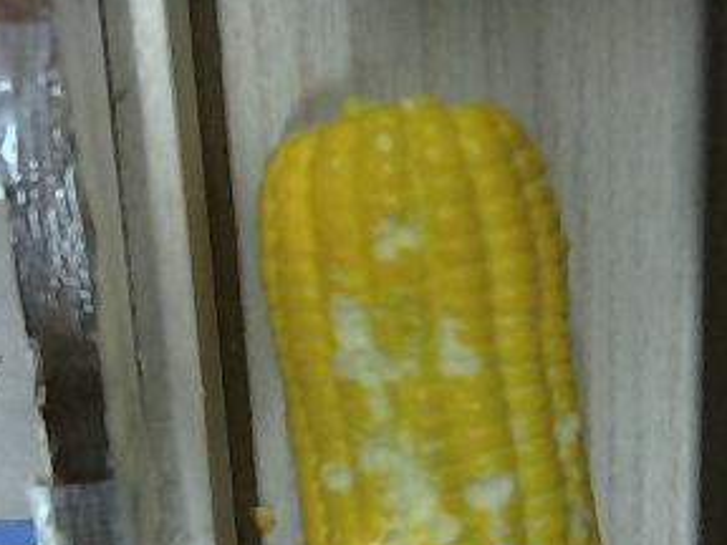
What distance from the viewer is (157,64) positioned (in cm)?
17.4

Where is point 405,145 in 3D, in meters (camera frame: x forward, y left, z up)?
(0.178, -0.006, 0.019)

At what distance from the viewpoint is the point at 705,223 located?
223 mm

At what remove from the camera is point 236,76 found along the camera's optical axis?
21.1cm

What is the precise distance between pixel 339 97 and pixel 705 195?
0.072 meters

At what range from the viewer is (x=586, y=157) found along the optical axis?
21.9cm

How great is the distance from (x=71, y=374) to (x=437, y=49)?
9.6 cm

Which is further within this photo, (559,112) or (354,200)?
(559,112)

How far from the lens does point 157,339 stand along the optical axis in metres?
0.184

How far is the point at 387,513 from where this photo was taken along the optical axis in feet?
0.598

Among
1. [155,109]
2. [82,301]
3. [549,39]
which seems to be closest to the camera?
[82,301]

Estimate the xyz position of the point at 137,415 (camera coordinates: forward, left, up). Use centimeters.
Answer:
(17.2, 3.3, -2.1)

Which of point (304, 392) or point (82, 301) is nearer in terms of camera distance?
point (82, 301)

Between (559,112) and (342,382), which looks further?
(559,112)

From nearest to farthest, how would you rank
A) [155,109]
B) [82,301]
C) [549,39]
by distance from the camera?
[82,301] → [155,109] → [549,39]

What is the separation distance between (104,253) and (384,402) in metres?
0.049

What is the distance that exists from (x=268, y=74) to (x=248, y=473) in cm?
7.5

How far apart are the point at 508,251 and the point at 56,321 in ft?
0.228

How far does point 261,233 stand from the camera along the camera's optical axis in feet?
0.611

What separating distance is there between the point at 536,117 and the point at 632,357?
5.1 centimetres

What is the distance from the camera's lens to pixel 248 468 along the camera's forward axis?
0.223 meters

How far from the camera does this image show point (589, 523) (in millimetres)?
195

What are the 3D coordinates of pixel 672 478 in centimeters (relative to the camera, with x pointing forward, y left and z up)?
(23.5, -6.2, -4.1)
